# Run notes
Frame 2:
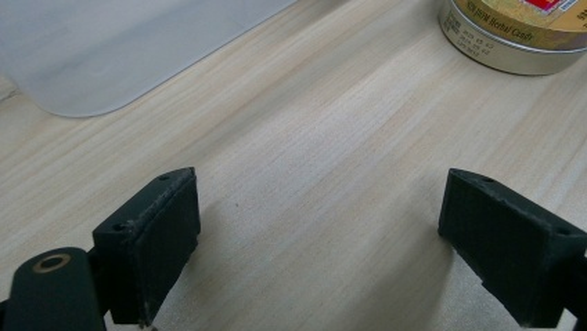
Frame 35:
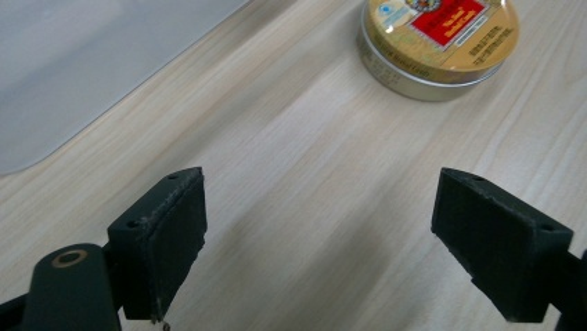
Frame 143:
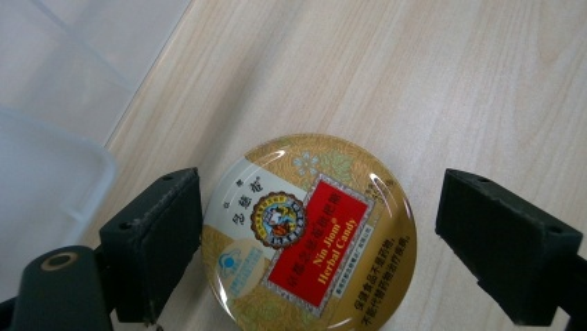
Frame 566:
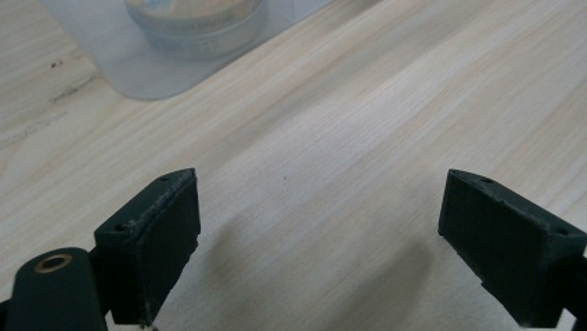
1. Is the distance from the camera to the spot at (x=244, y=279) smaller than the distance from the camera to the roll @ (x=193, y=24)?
Yes.
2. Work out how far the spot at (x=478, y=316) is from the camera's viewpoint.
About 98mm.
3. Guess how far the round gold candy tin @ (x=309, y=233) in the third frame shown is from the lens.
About 98mm.
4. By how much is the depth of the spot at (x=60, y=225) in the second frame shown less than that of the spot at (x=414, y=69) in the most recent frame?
26mm.
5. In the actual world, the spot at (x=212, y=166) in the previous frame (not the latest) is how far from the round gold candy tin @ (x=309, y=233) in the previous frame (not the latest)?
About 52mm.
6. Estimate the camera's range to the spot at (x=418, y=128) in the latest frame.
About 131mm.
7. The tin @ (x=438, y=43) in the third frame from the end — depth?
About 131mm.
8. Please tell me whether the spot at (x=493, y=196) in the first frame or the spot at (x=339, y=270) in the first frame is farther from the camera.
The spot at (x=339, y=270) in the first frame.
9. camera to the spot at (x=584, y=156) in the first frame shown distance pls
About 119mm.
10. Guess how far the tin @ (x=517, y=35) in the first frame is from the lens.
About 122mm.
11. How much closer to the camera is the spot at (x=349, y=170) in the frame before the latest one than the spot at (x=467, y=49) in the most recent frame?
48mm.
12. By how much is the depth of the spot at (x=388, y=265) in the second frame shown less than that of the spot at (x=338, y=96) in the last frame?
20mm.
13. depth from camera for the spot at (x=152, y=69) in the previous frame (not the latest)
About 132mm.
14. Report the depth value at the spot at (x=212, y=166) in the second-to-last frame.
About 125mm.
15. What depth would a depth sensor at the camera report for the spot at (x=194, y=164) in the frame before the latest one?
About 125mm.
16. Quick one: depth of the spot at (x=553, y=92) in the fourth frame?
About 136mm.
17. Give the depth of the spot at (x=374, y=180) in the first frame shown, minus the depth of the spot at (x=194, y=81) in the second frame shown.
-33mm.
